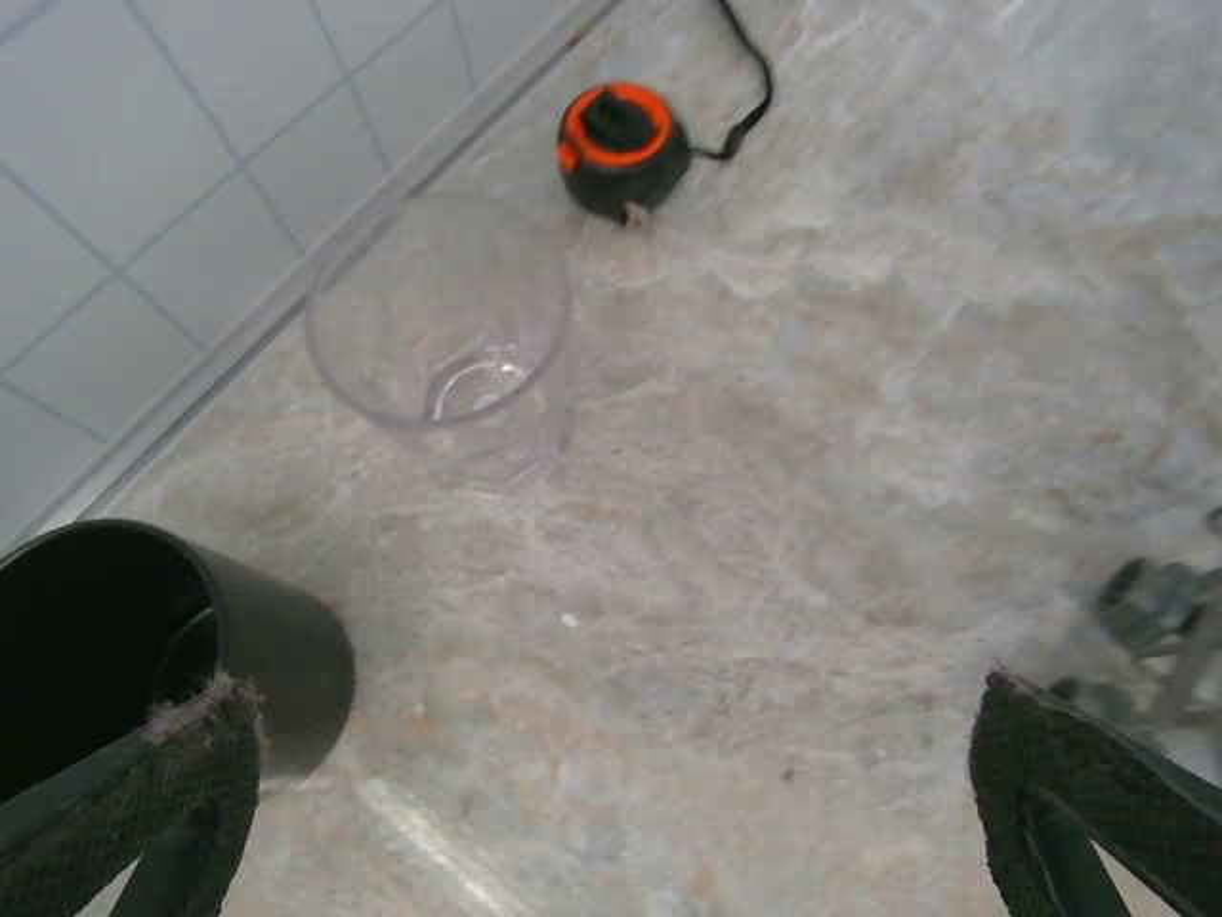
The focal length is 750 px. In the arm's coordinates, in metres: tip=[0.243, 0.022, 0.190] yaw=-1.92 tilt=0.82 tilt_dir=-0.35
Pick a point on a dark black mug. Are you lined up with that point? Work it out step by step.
Dark black mug: at (153, 650)
Where the gripper would land if lowered vertically: (621, 722)
Gap right in the image ≈ -0.171 m
Gap up in the image ≈ 0.025 m
Image right, in the arm's axes = (cos(yaw), sin(yaw)) = (cos(-1.92), sin(-1.92)) = (-0.342, -0.940)
Image up, in the arm's axes = (-sin(yaw), cos(yaw)) = (0.940, -0.342)
Move = gap right * image right + gap up * image up = -0.171 * (-0.342, -0.940) + 0.025 * (0.940, -0.342) = (0.082, 0.152) m
New position = tip + move = (0.243, 0.022) + (0.082, 0.152) = (0.325, 0.174) m
Distance to move = sqrt(0.082^2 + 0.152^2) = 0.173 m
Lined up (within 0.02 m)? 0.173 >= 0.02, so no
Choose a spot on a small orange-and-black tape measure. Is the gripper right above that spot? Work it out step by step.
Small orange-and-black tape measure: at (621, 149)
Where the gripper would land if lowered vertically: (621, 722)
Gap right in the image ≈ 0.003 m
Gap up in the image ≈ 0.230 m
Image right, in the arm's axes = (cos(yaw), sin(yaw)) = (cos(-1.92), sin(-1.92)) = (-0.342, -0.940)
Image up, in the arm's axes = (-sin(yaw), cos(yaw)) = (0.940, -0.342)
Move = gap right * image right + gap up * image up = 0.003 * (-0.342, -0.940) + 0.230 * (0.940, -0.342) = (0.215, -0.081) m
New position = tip + move = (0.243, 0.022) + (0.215, -0.081) = (0.458, -0.059) m
Distance to move = sqrt(0.215^2 + (-0.081)^2) = 0.230 m
Lined up (within 0.02 m)? 0.230 >= 0.02, so no
